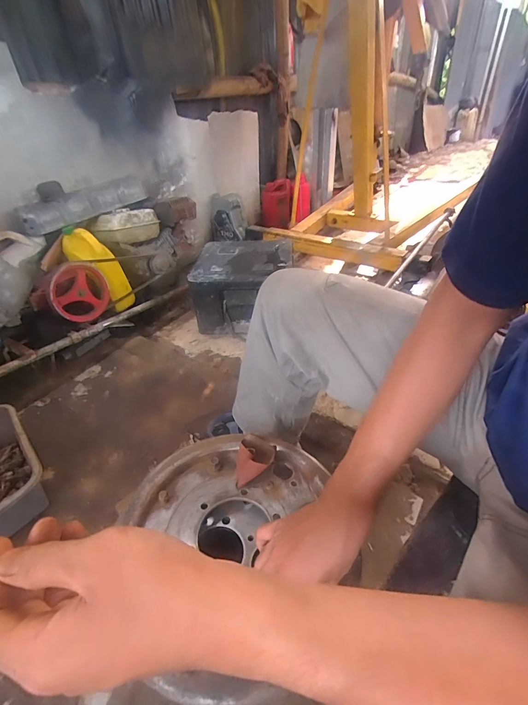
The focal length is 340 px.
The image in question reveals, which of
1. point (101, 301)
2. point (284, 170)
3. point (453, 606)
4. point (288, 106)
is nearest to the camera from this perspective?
point (453, 606)

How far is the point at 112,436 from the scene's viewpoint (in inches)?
35.60

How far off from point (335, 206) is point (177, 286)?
1.155m

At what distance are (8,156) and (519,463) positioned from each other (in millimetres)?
1416

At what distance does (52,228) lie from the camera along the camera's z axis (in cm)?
112.4

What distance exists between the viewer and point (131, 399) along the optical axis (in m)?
1.006

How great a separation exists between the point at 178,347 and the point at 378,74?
1.298m

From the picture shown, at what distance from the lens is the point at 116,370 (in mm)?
1123

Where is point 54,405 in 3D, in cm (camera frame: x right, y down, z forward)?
(-62.8, 15.8, 101.3)

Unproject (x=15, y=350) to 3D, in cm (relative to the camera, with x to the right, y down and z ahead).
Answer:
(-74.4, -0.5, 101.3)

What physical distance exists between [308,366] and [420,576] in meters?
0.298

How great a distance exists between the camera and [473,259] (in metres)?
0.300

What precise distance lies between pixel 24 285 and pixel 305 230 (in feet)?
4.077

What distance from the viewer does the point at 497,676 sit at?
0.437ft

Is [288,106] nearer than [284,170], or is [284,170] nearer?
[288,106]

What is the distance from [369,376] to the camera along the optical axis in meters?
0.433

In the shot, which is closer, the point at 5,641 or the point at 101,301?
the point at 5,641

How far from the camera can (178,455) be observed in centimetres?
50.4

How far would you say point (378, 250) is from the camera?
1.416 m

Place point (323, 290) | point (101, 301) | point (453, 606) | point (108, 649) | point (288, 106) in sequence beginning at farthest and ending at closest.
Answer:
point (288, 106) → point (101, 301) → point (323, 290) → point (453, 606) → point (108, 649)

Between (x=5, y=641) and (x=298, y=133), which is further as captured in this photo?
(x=298, y=133)

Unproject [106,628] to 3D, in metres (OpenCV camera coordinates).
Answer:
(-0.066, 0.116, 0.142)

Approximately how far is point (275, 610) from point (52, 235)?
133.1 cm
